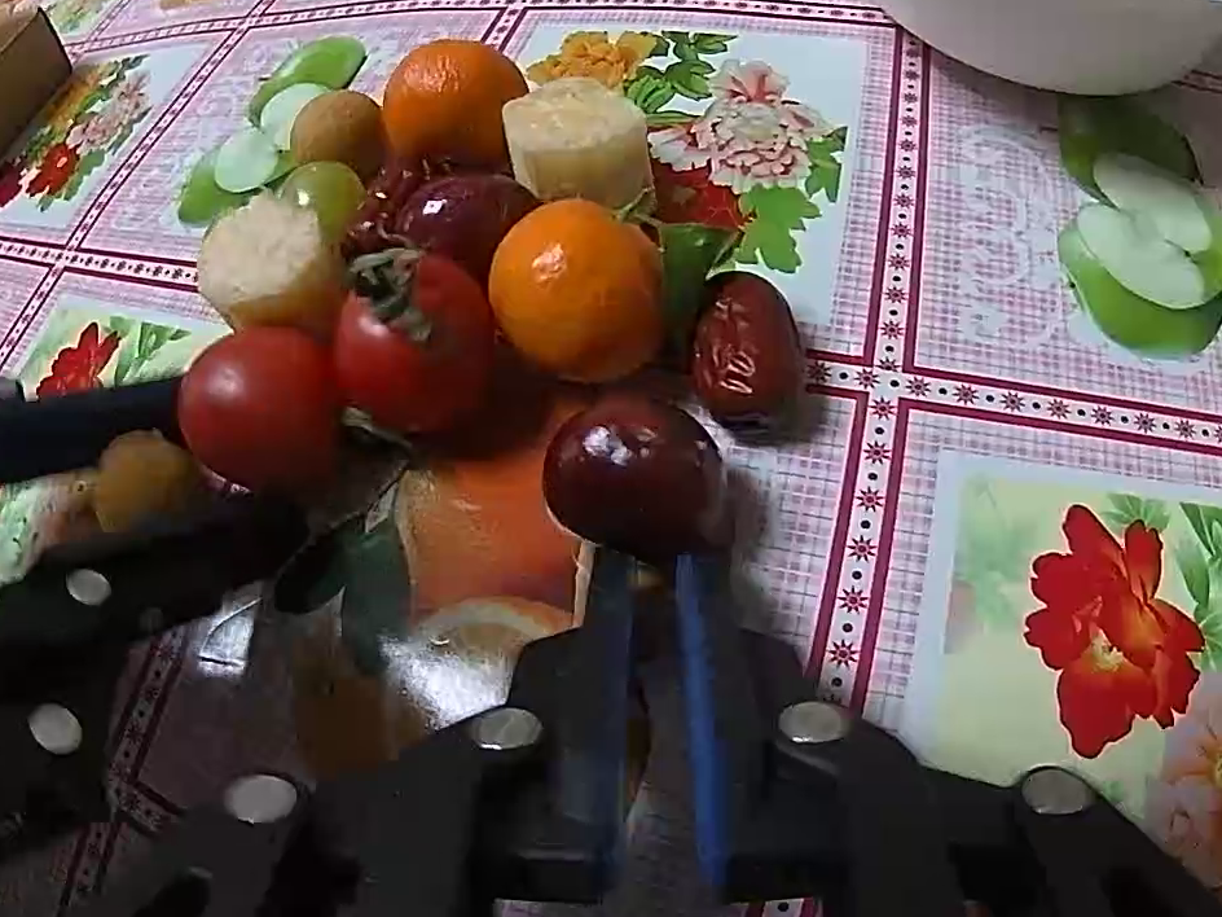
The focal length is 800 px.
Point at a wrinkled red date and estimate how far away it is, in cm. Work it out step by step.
Location: (744, 343)
Edge pixels: (748, 273), (748, 430)
Size in the image = 430 - 273 = 157 px
Actual size ≈ 2.8 cm
Depth = focal length · actual size / size in the image = 800 · 2.8 / 157 = 14.3 cm
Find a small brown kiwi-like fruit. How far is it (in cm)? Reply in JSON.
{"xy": [335, 127], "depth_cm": 18.8}
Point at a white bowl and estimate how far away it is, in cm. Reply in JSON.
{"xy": [1047, 22], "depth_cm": 15.1}
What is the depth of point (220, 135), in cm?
22.9
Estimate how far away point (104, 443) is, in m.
0.134
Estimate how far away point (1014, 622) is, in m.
0.119
